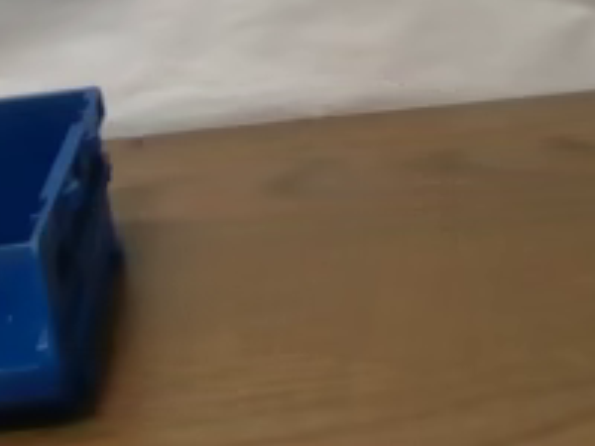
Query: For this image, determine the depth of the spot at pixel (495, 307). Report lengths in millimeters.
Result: 430mm
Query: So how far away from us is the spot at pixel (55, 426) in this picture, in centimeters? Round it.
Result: 39cm
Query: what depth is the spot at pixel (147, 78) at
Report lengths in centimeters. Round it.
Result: 61cm
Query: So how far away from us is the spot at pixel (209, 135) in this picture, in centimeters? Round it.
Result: 62cm
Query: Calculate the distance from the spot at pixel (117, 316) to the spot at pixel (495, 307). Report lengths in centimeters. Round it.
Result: 17cm
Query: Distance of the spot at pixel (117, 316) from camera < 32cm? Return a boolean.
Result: False
